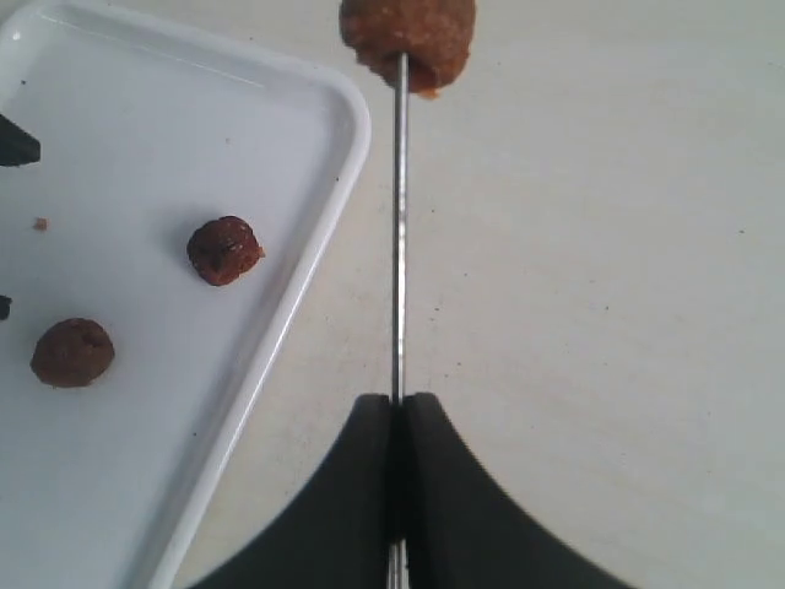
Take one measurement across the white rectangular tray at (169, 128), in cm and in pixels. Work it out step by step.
Actual size ~ 21.3 cm
Edge pixels: (185, 28), (185, 551)
Size in pixels = 551 - 28 = 523 px
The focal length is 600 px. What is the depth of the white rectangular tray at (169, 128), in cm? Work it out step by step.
Distance = focal length * actual size / size in pixels = 600 * 21.3 / 523 = 24.4 cm
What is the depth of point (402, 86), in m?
0.10
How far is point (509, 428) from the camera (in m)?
0.21
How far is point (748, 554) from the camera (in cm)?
18.5
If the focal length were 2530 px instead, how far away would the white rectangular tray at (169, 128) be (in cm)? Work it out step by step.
Distance = focal length * actual size / size in pixels = 2530 * 21.3 / 523 = 103.0 cm
